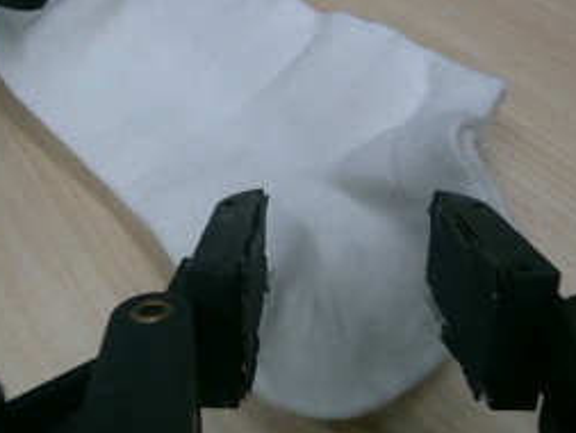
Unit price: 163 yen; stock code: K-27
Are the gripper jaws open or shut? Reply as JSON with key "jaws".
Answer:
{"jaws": "open"}
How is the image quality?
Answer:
Slightly soft and dim
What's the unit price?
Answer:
163 yen
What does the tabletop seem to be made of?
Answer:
Wood or wood-effect laminate
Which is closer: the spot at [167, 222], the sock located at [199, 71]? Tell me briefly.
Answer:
It's the spot at [167, 222].
